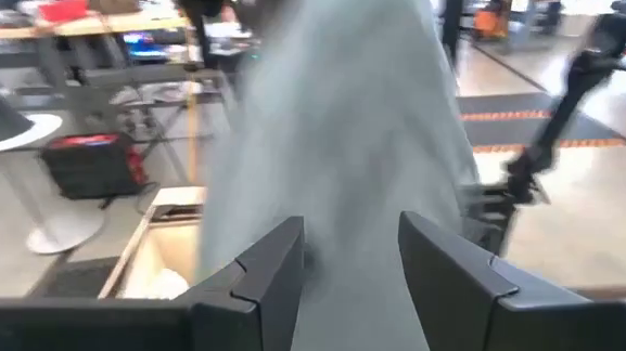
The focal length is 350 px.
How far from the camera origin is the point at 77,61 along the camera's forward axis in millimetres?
2405

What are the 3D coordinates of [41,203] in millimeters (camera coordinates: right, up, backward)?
(-1782, -182, -2321)

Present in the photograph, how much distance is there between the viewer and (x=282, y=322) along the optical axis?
3.18 inches

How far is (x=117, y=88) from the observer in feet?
8.33

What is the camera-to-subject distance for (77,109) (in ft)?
8.33

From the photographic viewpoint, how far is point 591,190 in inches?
82.94

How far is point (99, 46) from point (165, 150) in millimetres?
832

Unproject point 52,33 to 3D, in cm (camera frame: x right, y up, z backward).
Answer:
(-166.7, 91.4, -224.9)

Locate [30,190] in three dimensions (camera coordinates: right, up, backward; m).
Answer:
(-1.961, -0.102, -2.455)

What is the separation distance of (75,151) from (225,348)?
99.76 inches

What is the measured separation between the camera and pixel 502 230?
0.92 metres

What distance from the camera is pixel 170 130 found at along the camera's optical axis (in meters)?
2.96

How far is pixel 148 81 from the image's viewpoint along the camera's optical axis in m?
2.47

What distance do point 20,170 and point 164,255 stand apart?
279.2 cm

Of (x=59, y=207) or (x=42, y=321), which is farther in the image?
(x=59, y=207)

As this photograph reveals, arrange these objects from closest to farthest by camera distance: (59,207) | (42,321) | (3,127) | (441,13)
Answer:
(42,321) → (441,13) → (3,127) → (59,207)

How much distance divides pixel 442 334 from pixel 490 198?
987mm

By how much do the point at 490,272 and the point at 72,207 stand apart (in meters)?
2.70

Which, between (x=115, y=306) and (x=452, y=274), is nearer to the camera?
(x=115, y=306)

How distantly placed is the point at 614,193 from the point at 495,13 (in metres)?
2.93

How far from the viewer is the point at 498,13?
13.473 feet

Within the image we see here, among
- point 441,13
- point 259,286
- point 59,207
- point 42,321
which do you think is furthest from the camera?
point 59,207

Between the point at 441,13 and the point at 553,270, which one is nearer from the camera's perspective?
the point at 441,13
